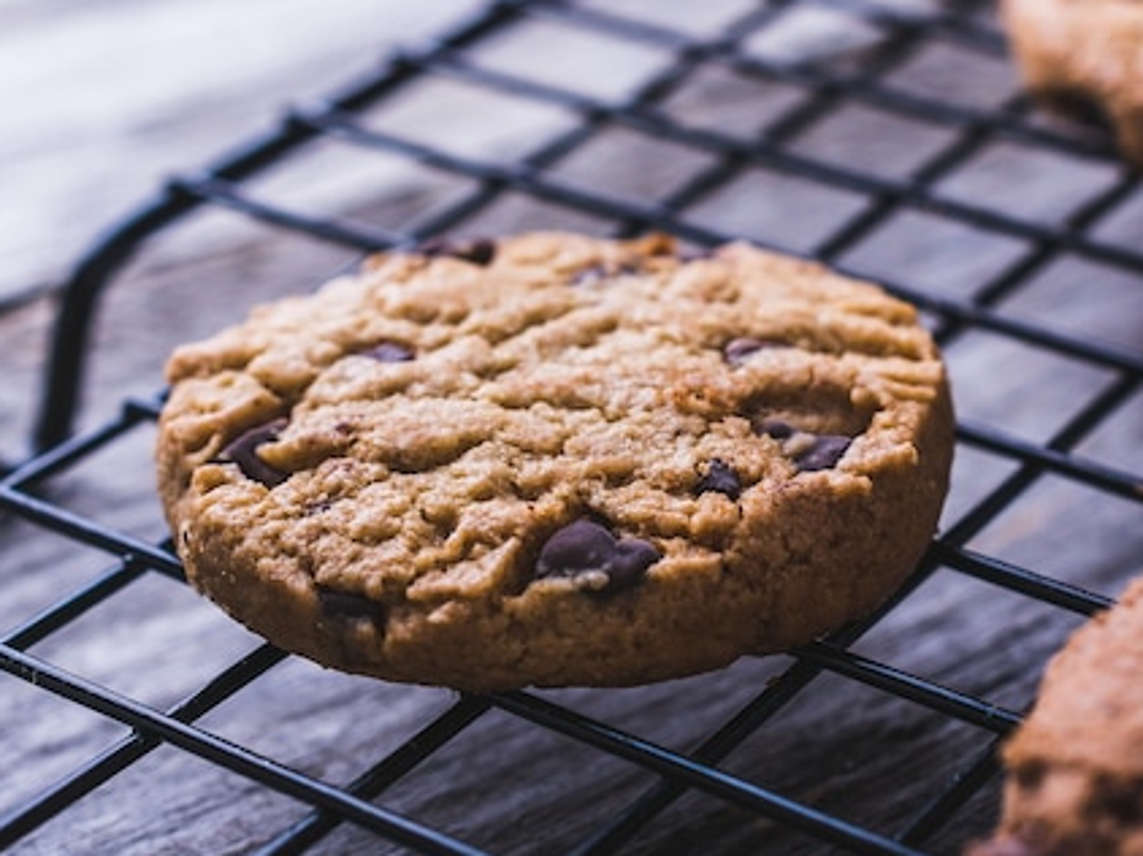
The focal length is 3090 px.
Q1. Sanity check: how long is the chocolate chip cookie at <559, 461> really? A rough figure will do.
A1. Approximately 6 cm.

